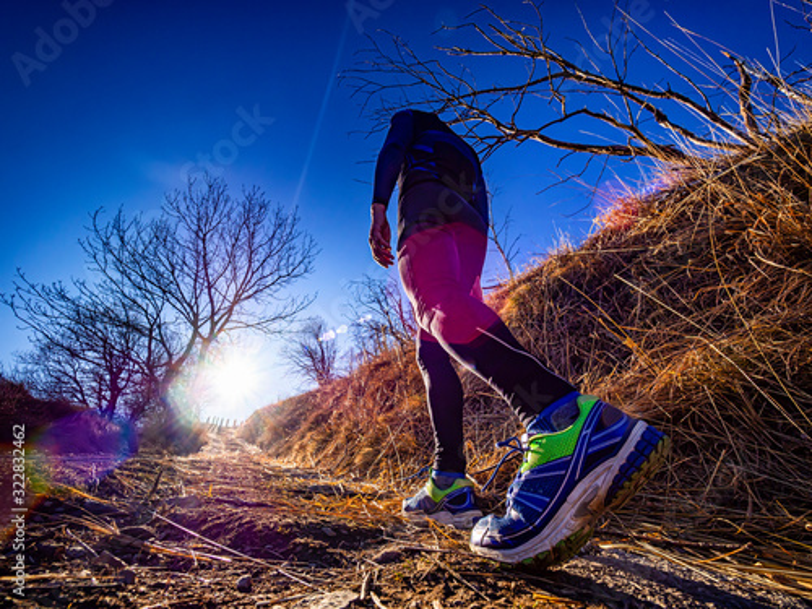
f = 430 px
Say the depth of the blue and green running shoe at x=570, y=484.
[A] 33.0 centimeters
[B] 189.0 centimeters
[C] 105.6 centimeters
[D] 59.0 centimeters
[D] 59.0 centimeters

